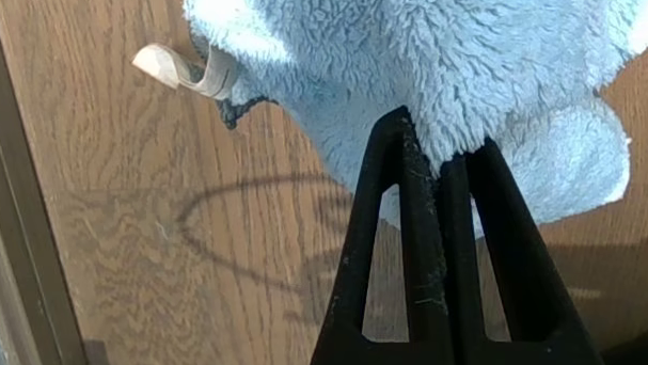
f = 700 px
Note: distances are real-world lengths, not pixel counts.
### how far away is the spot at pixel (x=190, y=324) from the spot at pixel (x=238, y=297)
~5 centimeters

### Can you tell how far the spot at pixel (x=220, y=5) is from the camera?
Its depth is about 17 centimeters.

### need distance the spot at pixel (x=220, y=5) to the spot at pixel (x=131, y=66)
Just about 34 centimeters.

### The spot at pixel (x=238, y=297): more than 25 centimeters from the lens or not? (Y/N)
Y

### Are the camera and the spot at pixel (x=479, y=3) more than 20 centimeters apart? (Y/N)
N

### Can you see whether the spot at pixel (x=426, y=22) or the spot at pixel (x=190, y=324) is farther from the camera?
I think the spot at pixel (x=190, y=324).

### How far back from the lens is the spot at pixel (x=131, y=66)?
Around 48 centimeters.

